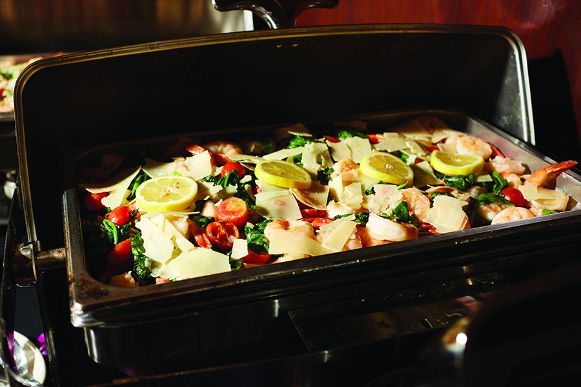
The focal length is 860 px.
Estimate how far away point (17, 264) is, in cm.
72.8
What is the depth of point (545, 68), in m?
1.006
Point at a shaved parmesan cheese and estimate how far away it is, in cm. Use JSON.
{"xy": [199, 263], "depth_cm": 73.9}
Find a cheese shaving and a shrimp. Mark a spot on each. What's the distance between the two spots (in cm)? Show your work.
Cheese shaving: pixel (115, 188), depth ≈ 85.4 cm
Shrimp: pixel (549, 174), depth ≈ 86.1 cm
Difference across the image ≈ 43.2 cm
Depth difference = 86.1 − 85.4 = 0.7 cm
Total distance = √(difference across the image² + depth difference²) = √(43.2² + 0.7²) = 43.2 cm
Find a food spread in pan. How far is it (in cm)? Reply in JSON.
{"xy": [299, 197], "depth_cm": 83.9}
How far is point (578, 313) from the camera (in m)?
0.530
